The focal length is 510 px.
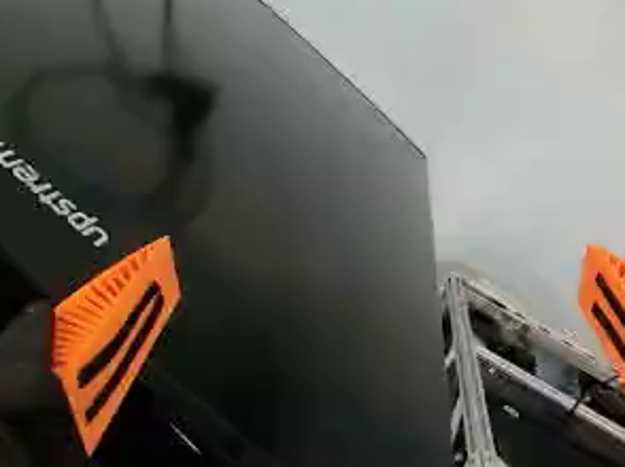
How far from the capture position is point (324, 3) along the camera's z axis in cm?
85.0

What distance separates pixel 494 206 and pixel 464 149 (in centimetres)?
12.3

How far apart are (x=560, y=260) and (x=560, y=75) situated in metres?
0.35

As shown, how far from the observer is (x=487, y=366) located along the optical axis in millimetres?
682

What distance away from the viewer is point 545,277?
951 mm

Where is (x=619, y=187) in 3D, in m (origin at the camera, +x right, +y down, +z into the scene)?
(0.559, -0.079, 0.867)

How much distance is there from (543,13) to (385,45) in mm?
278

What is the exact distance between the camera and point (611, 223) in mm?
892

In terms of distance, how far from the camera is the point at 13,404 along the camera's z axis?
125mm

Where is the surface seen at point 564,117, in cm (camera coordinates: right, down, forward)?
(44.9, -20.3, 84.2)

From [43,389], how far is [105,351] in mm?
20

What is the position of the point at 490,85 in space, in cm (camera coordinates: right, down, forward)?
(31.5, -26.0, 84.7)

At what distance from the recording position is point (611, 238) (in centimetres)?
90.2

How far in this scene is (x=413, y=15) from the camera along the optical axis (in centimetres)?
83.0

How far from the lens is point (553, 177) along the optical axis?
883 mm

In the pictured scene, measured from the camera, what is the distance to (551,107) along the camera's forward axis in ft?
2.76
